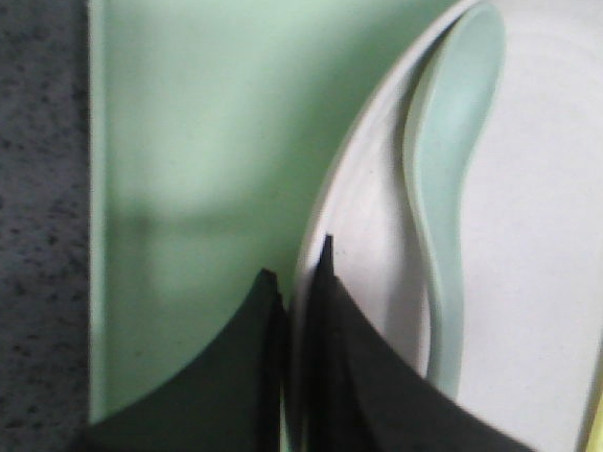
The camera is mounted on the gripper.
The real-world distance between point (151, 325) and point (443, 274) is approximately 90 mm.
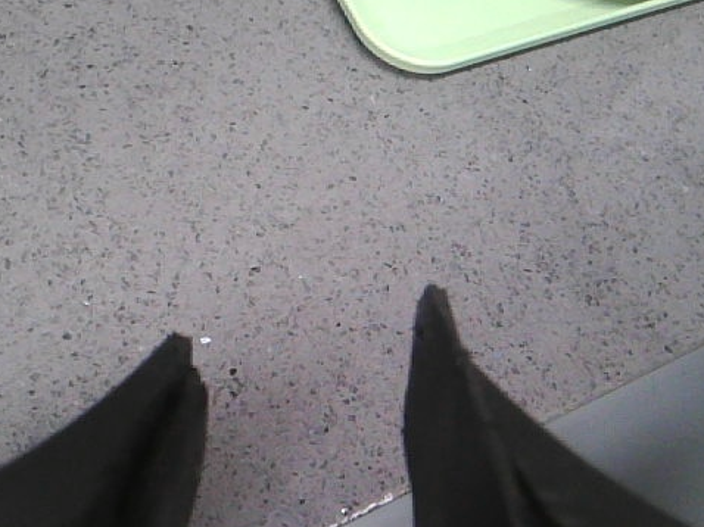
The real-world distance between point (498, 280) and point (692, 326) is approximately 87 mm.
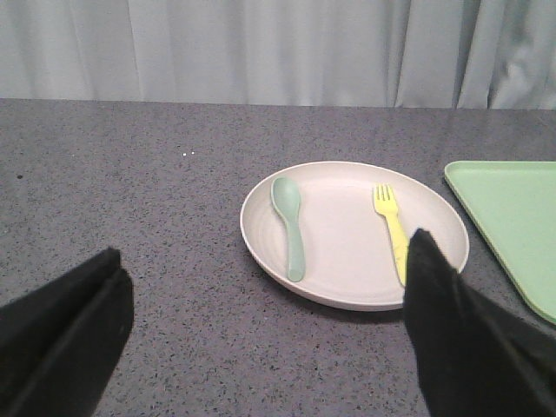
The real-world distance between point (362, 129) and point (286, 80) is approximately 158 mm.
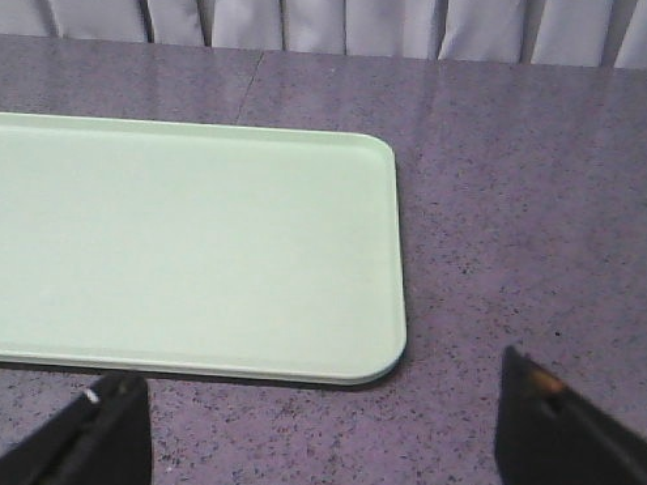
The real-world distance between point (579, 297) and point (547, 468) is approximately 334 mm.
